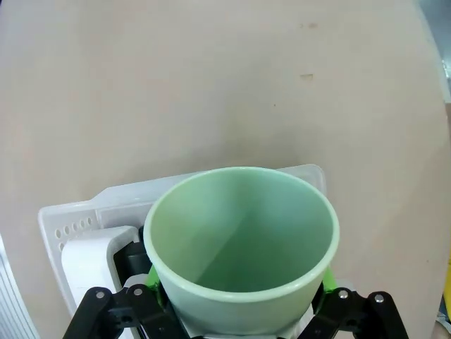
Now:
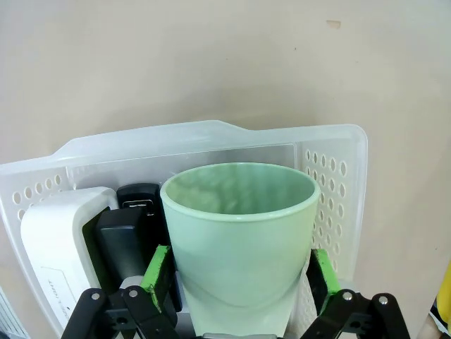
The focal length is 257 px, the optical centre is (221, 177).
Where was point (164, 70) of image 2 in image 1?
[182, 133]
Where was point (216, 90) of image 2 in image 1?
[224, 148]
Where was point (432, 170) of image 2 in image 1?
[413, 195]
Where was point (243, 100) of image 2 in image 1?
[245, 155]
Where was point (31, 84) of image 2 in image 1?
[69, 140]
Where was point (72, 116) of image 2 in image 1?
[108, 170]
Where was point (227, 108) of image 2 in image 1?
[234, 162]
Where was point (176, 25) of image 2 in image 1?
[189, 96]
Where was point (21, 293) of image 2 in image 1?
[52, 322]
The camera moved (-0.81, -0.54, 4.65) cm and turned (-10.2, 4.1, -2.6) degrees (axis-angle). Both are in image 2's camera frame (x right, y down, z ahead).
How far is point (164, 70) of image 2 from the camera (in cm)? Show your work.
Match in image 1: (182, 133)
Lens distortion: too large to triangulate
Depth by eye: about 17.3 cm
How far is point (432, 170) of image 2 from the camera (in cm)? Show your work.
Match in image 1: (413, 195)
Lens distortion: too large to triangulate
Depth by eye: about 16.4 cm
